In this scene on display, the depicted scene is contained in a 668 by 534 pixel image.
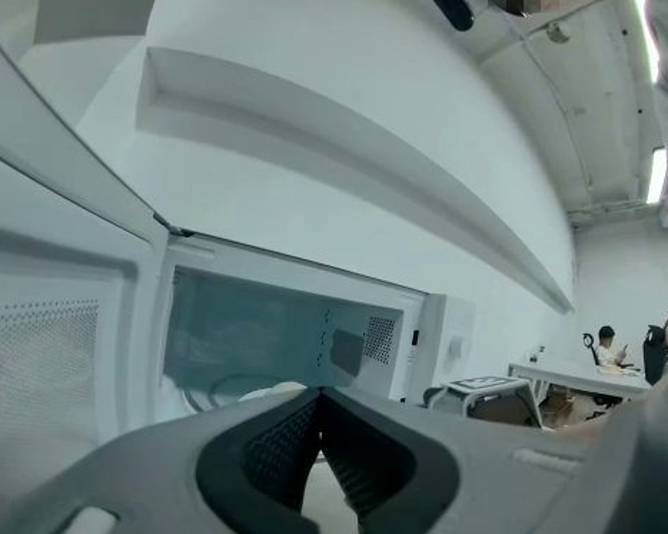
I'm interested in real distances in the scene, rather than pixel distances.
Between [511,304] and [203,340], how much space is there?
5.759 ft

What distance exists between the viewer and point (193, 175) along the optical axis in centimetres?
46.8

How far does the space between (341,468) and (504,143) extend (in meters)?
1.750

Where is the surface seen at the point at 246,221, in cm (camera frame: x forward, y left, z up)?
(52.4, 22.2, 12.0)

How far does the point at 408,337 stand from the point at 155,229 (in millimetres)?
312

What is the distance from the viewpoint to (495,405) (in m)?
0.140

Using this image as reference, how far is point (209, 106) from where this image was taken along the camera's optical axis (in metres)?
0.493

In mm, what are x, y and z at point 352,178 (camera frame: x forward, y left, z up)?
(692, -63, 294)

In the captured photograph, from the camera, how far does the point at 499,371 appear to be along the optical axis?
3.809 ft

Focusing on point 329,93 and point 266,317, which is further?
point 329,93

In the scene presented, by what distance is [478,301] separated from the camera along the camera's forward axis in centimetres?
102.3

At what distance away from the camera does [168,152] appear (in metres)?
0.438

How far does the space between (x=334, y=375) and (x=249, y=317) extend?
216 mm

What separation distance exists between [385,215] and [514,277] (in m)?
1.278

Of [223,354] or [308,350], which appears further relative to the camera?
[308,350]

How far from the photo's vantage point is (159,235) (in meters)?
0.135

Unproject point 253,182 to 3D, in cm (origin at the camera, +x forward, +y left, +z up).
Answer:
(54.1, 21.2, 22.9)

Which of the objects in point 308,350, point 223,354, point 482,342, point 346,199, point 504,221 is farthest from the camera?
point 482,342

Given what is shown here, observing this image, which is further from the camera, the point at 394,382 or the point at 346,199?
the point at 346,199

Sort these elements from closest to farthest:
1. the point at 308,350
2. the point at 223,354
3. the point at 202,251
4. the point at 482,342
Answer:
the point at 202,251, the point at 223,354, the point at 308,350, the point at 482,342

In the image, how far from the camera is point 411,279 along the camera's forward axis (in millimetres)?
780

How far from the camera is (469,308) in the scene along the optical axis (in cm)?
31.4

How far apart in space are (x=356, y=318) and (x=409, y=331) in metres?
0.116
